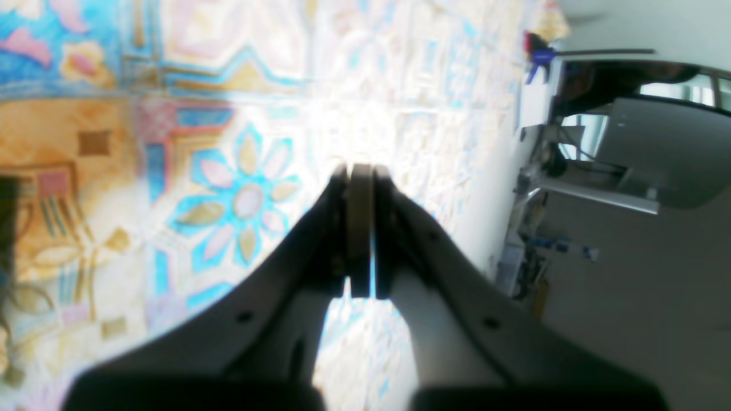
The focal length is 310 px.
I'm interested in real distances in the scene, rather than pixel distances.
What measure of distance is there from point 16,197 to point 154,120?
1.65 inches

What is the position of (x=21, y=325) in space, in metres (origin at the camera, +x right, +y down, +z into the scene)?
(-0.101, 0.035, 0.090)

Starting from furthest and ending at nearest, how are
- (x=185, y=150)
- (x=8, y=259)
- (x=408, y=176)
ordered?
(x=408, y=176)
(x=185, y=150)
(x=8, y=259)

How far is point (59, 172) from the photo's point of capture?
3.50 inches

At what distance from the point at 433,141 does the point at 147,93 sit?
254mm

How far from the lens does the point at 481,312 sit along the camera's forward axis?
0.195ft

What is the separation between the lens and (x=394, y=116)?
23.7 centimetres

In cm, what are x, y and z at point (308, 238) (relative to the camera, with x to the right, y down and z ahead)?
(-1.5, 0.8, 8.0)

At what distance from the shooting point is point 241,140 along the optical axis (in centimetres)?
13.5

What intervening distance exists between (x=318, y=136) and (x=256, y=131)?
0.041 meters

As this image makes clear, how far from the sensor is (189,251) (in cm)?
12.8

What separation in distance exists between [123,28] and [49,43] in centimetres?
1.9

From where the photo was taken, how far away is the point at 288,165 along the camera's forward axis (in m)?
0.161

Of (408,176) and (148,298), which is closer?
(148,298)

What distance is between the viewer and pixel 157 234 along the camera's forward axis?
0.116 metres

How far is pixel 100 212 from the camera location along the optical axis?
0.100 metres

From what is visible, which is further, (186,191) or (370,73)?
(370,73)

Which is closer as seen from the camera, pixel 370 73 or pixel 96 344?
pixel 96 344

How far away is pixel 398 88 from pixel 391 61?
0.022 m

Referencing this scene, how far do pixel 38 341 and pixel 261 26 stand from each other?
5.28 inches

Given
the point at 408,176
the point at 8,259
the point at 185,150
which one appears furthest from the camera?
the point at 408,176

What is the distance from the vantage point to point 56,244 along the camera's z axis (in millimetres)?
92

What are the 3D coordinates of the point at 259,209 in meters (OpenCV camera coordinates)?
(-0.051, 0.002, 0.152)
